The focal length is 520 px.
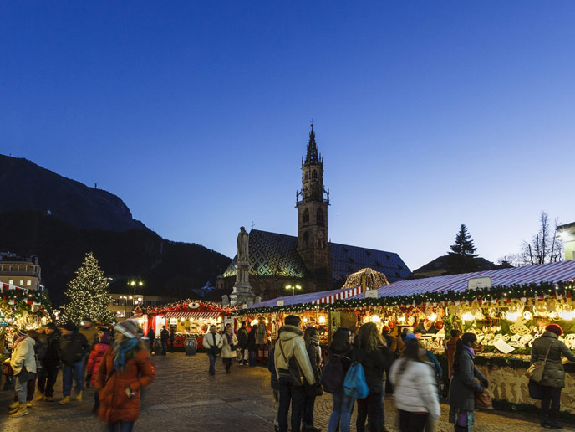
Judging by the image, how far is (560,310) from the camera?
430 inches

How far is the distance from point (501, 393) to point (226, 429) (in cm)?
533

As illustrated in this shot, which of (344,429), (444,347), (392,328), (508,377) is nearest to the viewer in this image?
(344,429)

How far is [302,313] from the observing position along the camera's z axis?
61.6 ft

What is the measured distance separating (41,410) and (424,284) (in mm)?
10154

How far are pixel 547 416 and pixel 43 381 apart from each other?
31.4 ft

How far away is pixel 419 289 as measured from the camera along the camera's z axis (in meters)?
14.0

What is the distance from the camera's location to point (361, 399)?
6465mm

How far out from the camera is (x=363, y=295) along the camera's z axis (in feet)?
51.5

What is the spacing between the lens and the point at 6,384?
13080mm

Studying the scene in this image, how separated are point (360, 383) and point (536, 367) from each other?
366cm

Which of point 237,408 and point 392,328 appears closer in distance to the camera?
point 237,408

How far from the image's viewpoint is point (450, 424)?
8.38 meters

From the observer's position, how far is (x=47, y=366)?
10765 mm

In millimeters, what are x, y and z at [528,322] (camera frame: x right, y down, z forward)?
(5617, 2485, 12288)

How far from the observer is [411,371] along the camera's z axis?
496 cm

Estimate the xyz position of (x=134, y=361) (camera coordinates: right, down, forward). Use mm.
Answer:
(-1422, 1353, 4878)

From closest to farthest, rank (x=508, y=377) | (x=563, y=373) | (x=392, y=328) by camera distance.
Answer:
(x=563, y=373)
(x=508, y=377)
(x=392, y=328)

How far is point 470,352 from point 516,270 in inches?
260

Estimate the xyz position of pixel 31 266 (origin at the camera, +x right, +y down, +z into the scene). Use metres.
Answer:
(-38.92, 7.70, 79.27)

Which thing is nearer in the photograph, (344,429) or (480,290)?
(344,429)

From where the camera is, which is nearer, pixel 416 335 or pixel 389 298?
pixel 416 335

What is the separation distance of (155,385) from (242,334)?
24.9ft
